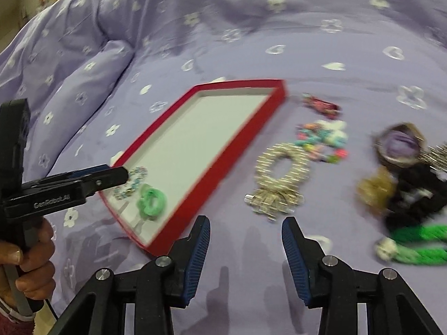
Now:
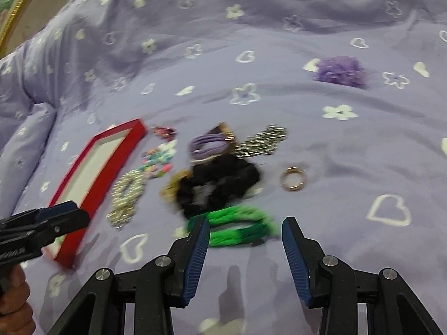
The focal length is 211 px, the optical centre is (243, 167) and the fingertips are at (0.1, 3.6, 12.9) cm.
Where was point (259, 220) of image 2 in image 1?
out of view
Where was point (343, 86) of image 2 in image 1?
out of view
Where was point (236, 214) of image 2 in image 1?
[444, 234]
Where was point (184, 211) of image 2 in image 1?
[386, 219]
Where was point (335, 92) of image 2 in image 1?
out of view
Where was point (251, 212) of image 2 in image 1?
out of view
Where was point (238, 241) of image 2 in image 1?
[444, 261]
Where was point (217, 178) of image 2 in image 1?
[416, 187]
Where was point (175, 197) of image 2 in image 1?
[382, 200]
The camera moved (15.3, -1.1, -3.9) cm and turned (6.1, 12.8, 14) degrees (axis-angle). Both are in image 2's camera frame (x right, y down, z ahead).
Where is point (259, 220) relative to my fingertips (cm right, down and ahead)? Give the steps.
In image 1: out of view, so can't triangulate
Depth by eye ≈ 17.1 cm
Right of the camera ≈ 1.3 cm
Down from the camera ≈ 4.5 cm
Offset = (right, down, depth) − fingertips = (1.3, 4.5, 17.1) − (0.1, 3.6, 12.9) = (1.2, 0.9, 4.2) cm
Is that point where the fingertips would close? no
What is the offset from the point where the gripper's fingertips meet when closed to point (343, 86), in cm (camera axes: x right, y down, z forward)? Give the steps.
In image 1: out of view, so can't triangulate
Depth by eye ≈ 24.6 cm
Right of the camera ≈ 13.5 cm
Down from the camera ≈ -10.9 cm
Offset = (right, down, depth) − fingertips = (13.5, -10.9, 24.6) − (0.1, 3.6, 12.9) = (13.4, -14.5, 11.7) cm
Is that point where the fingertips would close? no
